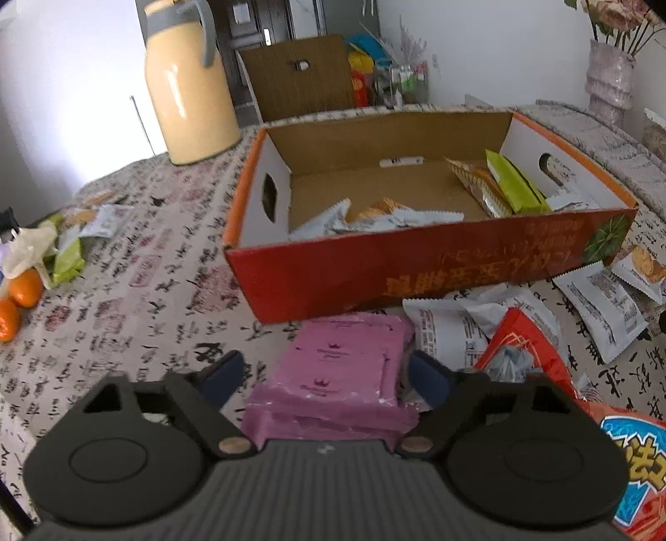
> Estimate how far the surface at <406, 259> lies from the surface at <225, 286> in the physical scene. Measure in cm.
14.8 centimeters.
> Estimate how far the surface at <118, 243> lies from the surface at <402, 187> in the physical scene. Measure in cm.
34.5 centimeters.
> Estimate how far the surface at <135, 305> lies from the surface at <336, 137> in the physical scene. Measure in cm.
27.6 centimeters.
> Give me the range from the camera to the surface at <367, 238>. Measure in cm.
15.9 centimeters.
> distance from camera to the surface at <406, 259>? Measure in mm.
172 millimeters.
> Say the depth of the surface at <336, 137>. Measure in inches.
13.1 inches.
